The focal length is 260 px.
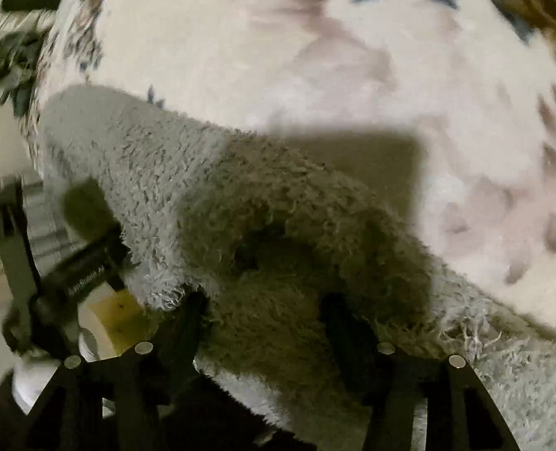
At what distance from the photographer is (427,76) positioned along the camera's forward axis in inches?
3.65

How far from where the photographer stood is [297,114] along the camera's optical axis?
0.133 meters

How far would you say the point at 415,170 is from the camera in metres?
0.113

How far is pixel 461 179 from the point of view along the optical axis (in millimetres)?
101

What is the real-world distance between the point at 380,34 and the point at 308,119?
2.57 inches

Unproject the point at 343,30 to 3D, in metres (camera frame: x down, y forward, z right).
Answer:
(-0.105, 0.104, 0.037)

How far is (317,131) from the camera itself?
0.132 meters

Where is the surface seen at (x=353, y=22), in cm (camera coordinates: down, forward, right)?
(-10.8, 9.9, 4.3)

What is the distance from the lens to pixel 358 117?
118 mm

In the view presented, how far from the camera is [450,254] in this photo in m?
0.114

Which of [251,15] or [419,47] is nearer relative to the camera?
[419,47]

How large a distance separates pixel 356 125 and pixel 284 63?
5.5cm

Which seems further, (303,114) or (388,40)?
(303,114)

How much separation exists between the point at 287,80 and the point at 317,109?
1.01 inches

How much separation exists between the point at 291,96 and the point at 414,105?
68 mm

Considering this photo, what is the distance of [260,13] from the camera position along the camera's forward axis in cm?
12.0

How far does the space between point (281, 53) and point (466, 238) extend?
0.146 meters

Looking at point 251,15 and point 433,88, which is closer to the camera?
point 433,88

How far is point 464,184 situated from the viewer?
0.101 m

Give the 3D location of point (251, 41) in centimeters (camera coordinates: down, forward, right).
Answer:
(-11.7, 13.0, -1.4)

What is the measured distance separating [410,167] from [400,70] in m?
0.051
